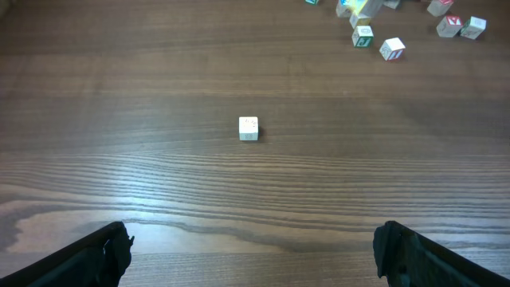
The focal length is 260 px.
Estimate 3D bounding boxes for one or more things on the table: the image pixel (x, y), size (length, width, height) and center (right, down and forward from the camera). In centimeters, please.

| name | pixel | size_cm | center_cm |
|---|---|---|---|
| small white cube | [248, 126] | [3.2, 3.0, 3.2] | [-1.0, -2.2, 43.2] |

